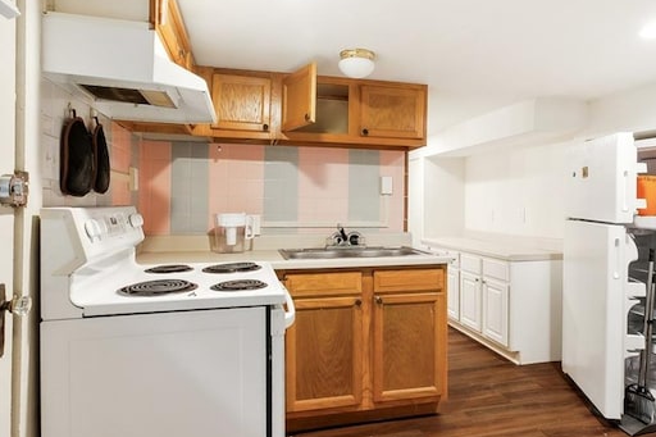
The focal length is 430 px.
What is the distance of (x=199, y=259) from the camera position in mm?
2449

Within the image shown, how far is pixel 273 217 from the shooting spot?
2893mm

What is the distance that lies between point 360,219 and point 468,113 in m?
1.49

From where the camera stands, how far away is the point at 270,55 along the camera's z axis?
7.84ft

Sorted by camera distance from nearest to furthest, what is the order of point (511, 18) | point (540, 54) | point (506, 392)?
point (511, 18) < point (540, 54) < point (506, 392)

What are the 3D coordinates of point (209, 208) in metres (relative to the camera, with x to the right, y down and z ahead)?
(-0.75, -0.07, 2.83)

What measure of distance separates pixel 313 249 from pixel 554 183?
7.06 feet

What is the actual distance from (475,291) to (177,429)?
2726 mm

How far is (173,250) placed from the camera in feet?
9.04

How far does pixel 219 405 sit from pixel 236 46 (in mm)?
1729

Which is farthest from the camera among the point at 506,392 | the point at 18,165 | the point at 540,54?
the point at 506,392

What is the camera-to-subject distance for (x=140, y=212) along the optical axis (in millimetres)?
2731

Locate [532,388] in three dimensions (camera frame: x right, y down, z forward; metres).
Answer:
(1.33, 1.11, 2.72)

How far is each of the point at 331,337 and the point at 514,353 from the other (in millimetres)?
1671

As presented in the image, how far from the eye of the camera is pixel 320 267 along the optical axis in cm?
227

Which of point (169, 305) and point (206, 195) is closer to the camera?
point (169, 305)

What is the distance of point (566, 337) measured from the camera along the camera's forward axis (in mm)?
2746

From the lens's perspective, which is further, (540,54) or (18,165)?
(540,54)

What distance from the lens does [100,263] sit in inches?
63.8

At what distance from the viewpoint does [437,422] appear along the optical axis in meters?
2.36

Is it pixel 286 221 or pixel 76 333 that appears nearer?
pixel 76 333

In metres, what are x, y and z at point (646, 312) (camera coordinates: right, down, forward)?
(1.87, 0.55, 2.40)

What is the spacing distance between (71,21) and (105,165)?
0.64 meters
